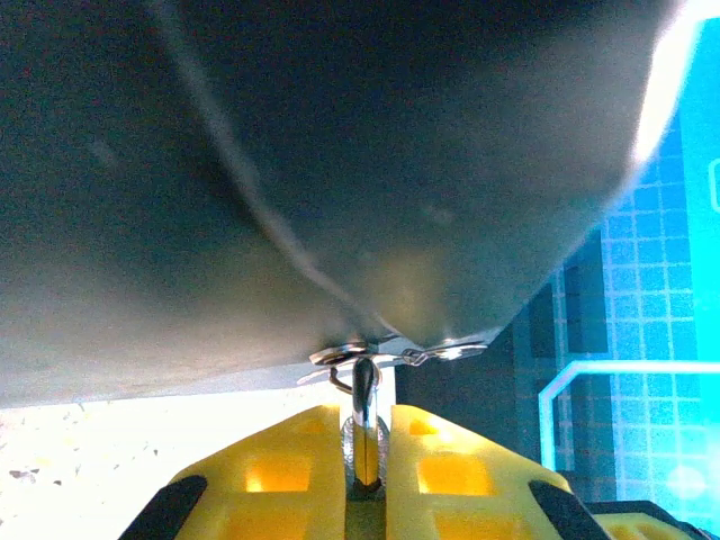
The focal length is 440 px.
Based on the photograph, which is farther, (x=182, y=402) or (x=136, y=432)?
(x=182, y=402)

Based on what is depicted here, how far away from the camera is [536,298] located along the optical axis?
635 millimetres

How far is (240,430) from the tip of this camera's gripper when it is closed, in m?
0.11

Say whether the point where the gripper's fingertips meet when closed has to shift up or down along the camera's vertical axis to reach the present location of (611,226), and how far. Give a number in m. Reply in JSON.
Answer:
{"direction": "up", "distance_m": 0.095}

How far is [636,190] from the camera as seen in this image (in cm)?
61.6

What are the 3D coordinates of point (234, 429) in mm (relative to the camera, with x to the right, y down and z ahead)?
(-51, 65, 178)

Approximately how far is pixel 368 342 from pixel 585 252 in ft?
2.06

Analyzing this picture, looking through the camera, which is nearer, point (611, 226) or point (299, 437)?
point (299, 437)

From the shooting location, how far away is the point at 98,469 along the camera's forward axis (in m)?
0.11

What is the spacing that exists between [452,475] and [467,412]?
2.043ft

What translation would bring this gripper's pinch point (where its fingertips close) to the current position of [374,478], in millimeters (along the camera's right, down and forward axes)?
(1, 0, -22)

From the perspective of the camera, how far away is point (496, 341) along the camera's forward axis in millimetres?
647

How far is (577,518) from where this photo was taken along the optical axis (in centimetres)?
5.4

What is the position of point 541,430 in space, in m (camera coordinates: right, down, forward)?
(0.261, 0.231, 0.624)

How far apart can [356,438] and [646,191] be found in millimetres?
688

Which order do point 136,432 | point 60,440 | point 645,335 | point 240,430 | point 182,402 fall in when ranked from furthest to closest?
point 645,335 > point 240,430 > point 182,402 > point 136,432 > point 60,440

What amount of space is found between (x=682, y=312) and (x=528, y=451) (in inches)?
11.23

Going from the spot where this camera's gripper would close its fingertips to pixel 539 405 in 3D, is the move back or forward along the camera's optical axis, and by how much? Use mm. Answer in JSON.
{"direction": "forward", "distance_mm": 533}

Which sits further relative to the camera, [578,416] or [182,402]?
[578,416]

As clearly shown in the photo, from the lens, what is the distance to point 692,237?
1.947 ft

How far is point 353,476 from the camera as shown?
0.07 metres

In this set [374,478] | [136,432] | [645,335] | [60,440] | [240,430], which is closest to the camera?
[374,478]

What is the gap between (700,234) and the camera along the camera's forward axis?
59.1 centimetres

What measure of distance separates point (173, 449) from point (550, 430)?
609 millimetres

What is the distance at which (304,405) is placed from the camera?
25.9 centimetres

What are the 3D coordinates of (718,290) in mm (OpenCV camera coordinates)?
(479, 29, 578)

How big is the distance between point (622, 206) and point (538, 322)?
8.00 inches
